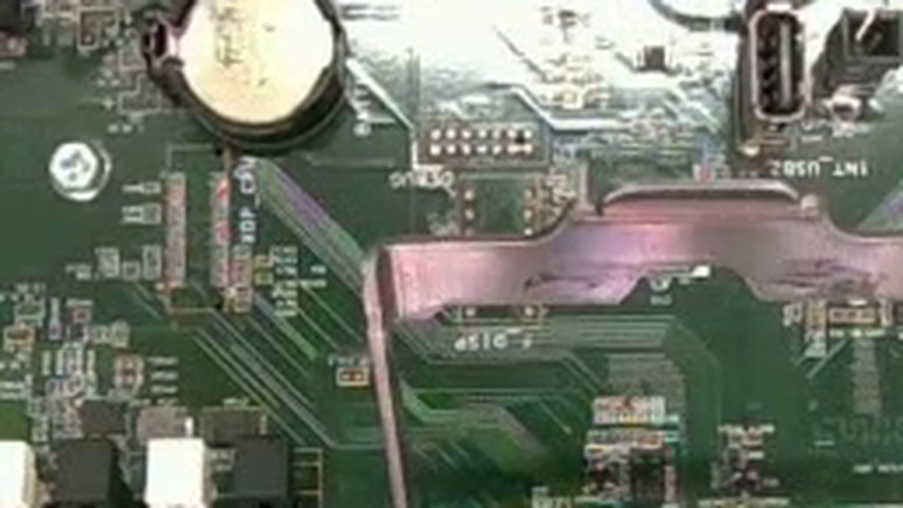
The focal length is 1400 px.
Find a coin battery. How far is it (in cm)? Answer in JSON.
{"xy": [250, 57], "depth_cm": 17.4}
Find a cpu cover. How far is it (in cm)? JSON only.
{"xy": [544, 275], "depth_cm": 17.7}
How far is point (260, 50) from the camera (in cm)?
17.4
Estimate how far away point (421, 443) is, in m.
0.17
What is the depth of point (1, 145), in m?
0.18
